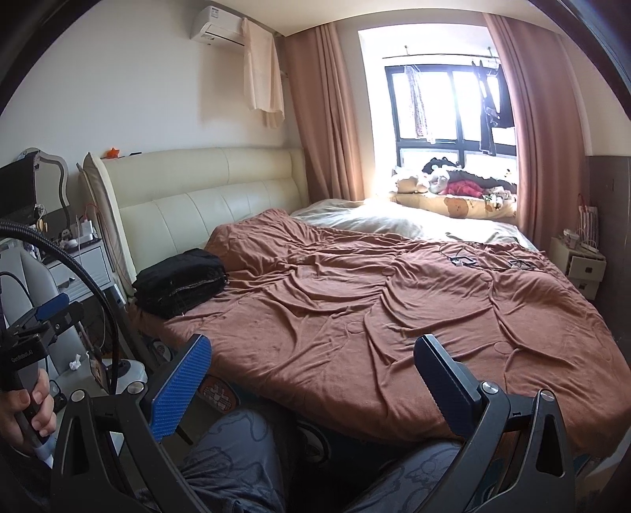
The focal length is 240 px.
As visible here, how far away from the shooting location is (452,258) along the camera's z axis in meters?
0.737

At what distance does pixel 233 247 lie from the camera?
2.997ft

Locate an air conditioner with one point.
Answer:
(217, 23)

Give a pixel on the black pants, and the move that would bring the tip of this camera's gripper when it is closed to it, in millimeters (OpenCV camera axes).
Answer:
(181,281), offset (-363, 5, 495)

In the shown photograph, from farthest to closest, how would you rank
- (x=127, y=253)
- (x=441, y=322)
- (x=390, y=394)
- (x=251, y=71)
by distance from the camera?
(x=251, y=71)
(x=127, y=253)
(x=441, y=322)
(x=390, y=394)

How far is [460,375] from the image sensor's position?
76 millimetres

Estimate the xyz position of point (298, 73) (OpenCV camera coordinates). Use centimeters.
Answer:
(-9.1, -139.7, 139.4)

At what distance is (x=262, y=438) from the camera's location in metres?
0.300

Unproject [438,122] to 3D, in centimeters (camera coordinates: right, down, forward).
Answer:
(118.1, -133.9, 180.3)

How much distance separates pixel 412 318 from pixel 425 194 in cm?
128.3

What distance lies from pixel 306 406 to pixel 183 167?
1.126 metres

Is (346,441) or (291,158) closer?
(346,441)

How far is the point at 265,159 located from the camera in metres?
1.486

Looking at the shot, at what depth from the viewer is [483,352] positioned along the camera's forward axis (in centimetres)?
36.4

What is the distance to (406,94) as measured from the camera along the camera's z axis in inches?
68.88

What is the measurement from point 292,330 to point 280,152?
1.429 metres

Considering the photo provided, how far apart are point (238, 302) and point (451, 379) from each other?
65.8 centimetres

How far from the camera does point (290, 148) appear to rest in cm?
170.9
